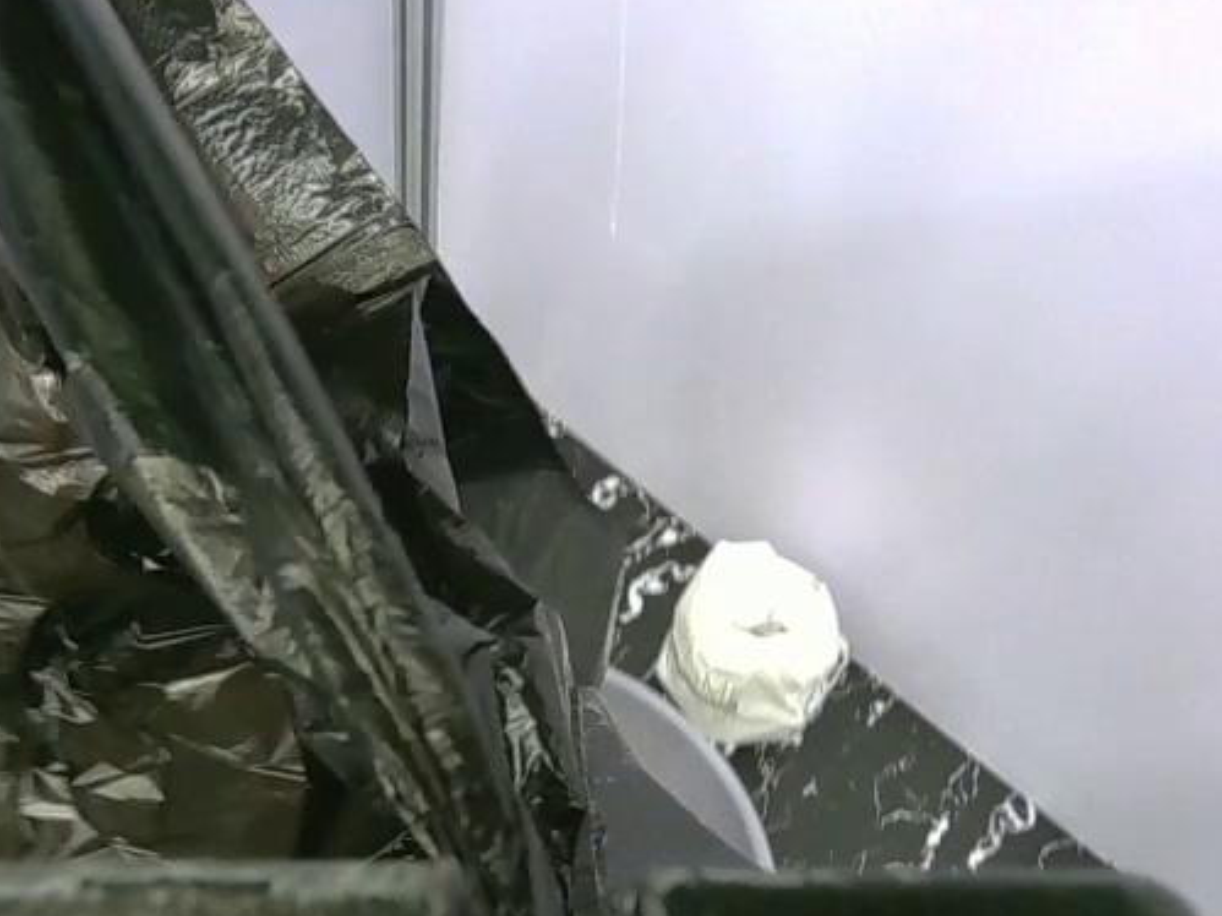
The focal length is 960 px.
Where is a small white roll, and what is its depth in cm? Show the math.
Location: (755, 650)
Endpoints: (679, 601), (824, 698)
Span in pixels = √((824 - 679)² + (698 - 601)²) = 174 px
Physical span ≈ 13.4 cm
Depth = focal length × physical span / span in pixels = 960 × 13.4 / 174 = 73.9 cm
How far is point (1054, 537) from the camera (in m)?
0.638
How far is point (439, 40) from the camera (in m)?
0.808
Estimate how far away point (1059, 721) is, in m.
0.714
